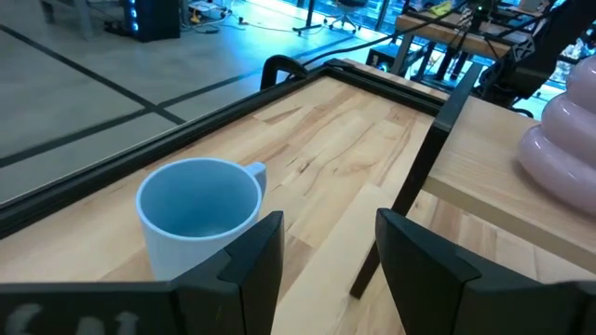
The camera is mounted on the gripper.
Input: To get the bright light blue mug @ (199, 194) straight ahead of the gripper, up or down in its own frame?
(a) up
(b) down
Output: b
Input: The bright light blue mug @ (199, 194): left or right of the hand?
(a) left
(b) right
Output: a
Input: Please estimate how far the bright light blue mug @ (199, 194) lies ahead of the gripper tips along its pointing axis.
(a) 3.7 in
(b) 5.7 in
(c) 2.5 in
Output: b
